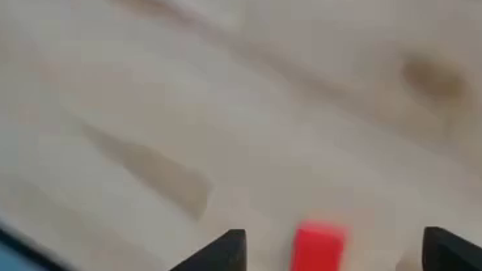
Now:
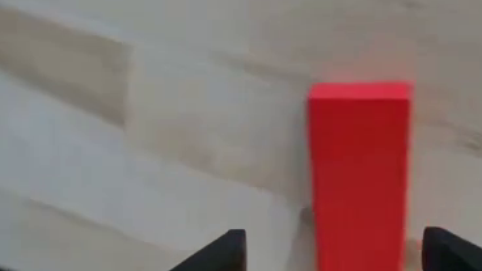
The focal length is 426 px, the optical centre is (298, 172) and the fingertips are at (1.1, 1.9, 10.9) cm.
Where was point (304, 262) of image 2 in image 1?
out of view
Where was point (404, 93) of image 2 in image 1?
[340, 235]
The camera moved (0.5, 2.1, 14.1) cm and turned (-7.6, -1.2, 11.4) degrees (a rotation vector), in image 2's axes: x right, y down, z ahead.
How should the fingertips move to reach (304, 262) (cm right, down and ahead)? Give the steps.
Match in image 1: out of view, so can't triangulate
Estimated depth ≈ 16.8 cm
Right of the camera = (x - centre x) · depth / focal length = (304 - 298) · 16.8 / 426 = 0.2 cm
Down from the camera = (y - centre y) · depth / focal length = (262 - 172) · 16.8 / 426 = 3.5 cm
Offset = (right, down, depth) - fingertips = (0.2, 3.5, 16.8) - (1.1, 1.9, 10.9) = (-0.9, 1.6, 5.9) cm
Between the fingers? no
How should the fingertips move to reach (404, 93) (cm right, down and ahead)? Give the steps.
Match in image 1: (340, 235)
Lens distortion: small
Corrected for the turn = (340, 235) rotated by (7.6, 1.2, -11.4) degrees = (355, 168)
Disparity in y = 168 - 93 = 75 px
Pixels from centre = 168 - 172 = -4 px
Depth = (focal length · move down - pixels from centre · move ahead) / disparity = (426 · 2.1 - (-4) · 14.1) / 75 = (894.6 - (-56.4)) / 75 = 951 / 75 = 12.7 cm
Right of the camera = (x - centre x) · depth / focal length = (404 - 298) · 12.7 / 426 = 3.2 cm
Down from the camera = (y - centre y) · depth / focal length = (93 - 172) · 12.7 / 426 = -2.4 cm
Offset = (right, down, depth) - fingertips = (3.2, -2.4, 12.7) - (1.1, 1.9, 10.9) = (2.1, -4.3, 1.8) cm
Between the fingers? no
